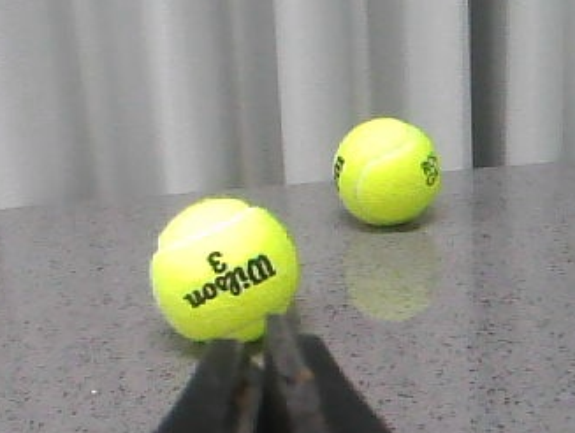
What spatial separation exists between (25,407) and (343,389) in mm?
290

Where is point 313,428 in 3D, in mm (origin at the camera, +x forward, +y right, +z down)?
(92, 3, 22)

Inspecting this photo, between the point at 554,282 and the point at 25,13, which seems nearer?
the point at 554,282

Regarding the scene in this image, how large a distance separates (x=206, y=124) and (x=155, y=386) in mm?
333

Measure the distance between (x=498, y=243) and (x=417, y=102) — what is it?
199 millimetres

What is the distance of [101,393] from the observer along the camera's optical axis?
368mm

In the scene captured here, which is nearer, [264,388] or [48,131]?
[264,388]

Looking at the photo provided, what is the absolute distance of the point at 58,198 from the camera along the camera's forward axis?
68.8 cm

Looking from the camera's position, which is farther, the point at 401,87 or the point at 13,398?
the point at 401,87

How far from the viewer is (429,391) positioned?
34.9cm

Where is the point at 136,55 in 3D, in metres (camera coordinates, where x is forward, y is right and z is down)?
(0.654, -0.116, -0.123)

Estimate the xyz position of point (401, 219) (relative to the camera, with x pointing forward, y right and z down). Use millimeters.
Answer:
(548, 72, 2)

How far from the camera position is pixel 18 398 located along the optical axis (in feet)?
1.213

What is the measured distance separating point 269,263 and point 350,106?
0.319 m

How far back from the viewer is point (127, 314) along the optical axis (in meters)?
0.450

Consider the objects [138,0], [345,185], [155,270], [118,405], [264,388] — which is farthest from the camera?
[138,0]

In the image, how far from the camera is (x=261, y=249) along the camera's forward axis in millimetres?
381

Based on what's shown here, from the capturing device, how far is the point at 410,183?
529mm

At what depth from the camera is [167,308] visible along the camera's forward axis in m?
0.385

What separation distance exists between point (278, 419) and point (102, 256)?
0.457m

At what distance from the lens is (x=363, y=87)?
67.7cm

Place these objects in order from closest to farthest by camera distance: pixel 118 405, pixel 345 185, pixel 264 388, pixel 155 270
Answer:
pixel 264 388
pixel 118 405
pixel 155 270
pixel 345 185

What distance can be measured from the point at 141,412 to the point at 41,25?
396 mm
